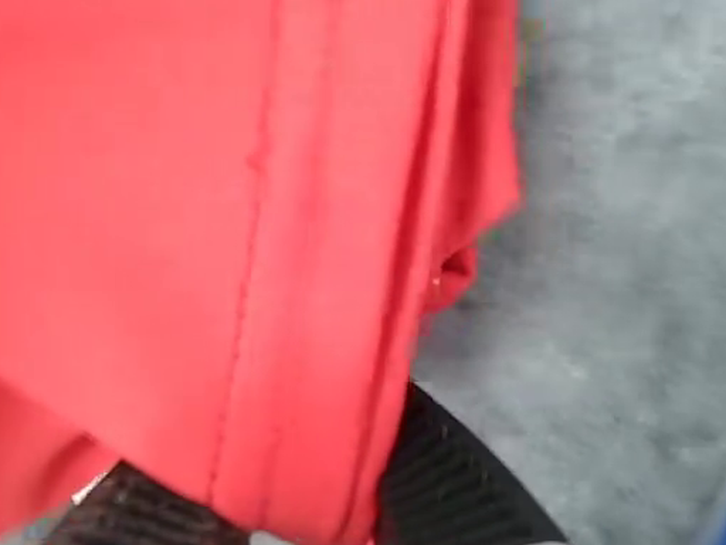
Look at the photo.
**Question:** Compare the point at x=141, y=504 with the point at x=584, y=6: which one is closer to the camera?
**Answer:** The point at x=141, y=504.

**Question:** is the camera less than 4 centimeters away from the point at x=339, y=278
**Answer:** No.

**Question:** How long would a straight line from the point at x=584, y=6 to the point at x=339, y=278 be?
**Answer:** 7.6 centimeters.

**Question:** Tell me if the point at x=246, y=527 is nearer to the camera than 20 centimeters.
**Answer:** Yes.

